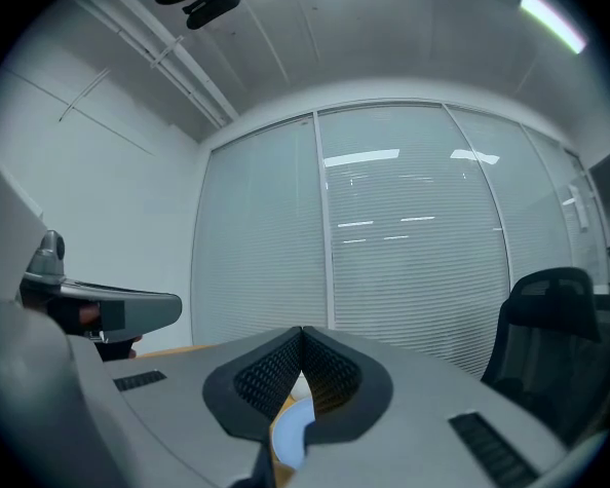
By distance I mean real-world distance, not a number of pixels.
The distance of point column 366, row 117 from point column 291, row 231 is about 91 centimetres.
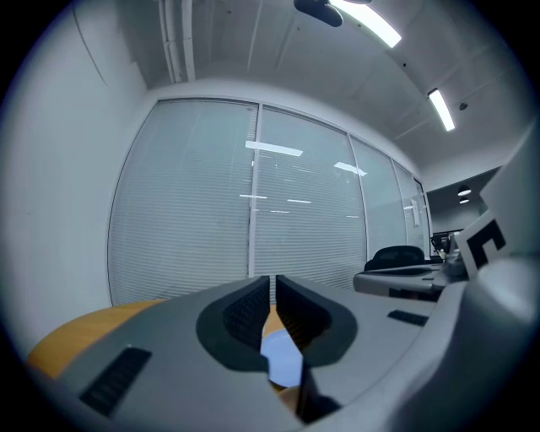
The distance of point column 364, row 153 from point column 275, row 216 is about 125 centimetres.
